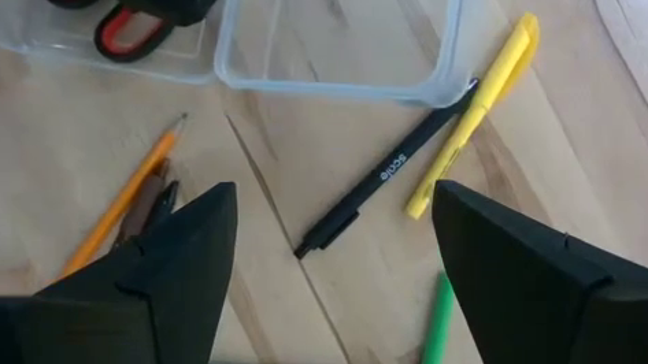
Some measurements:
Question: In the camera image, which way does the gripper travel when it goes straight from the black pen at (343, 214) over to the yellow pen at (511, 63): right or left?
Answer: Right.

Question: In the camera image, which way should you move to go from the yellow pen at (511, 63) toward the black pen at (343, 214), left or right?
Answer: Left.

Question: If objects were handed over in order from the top of the image to the bottom, which of the black pen at (343, 214) or the yellow pen at (511, 63) would be handed over first?
Answer: The yellow pen.

